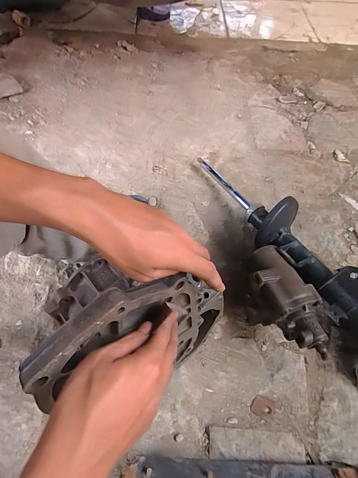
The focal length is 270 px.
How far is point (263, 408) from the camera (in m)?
0.555
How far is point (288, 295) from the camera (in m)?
0.519
